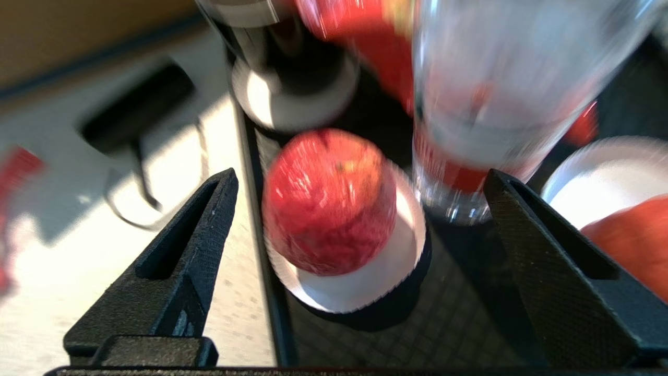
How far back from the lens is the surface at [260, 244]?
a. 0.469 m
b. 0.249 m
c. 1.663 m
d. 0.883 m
b. 0.249 m

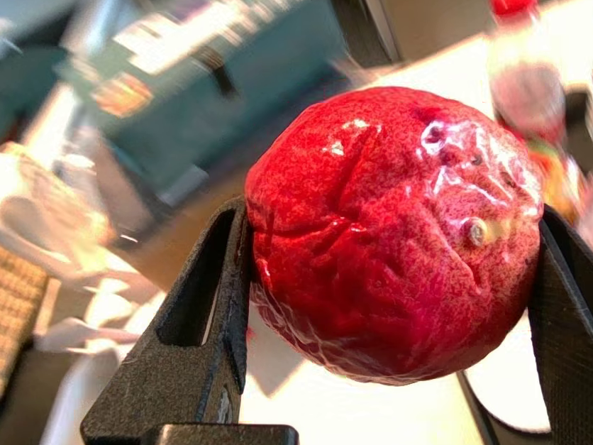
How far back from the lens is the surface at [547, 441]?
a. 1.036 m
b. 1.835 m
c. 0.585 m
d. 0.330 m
d. 0.330 m

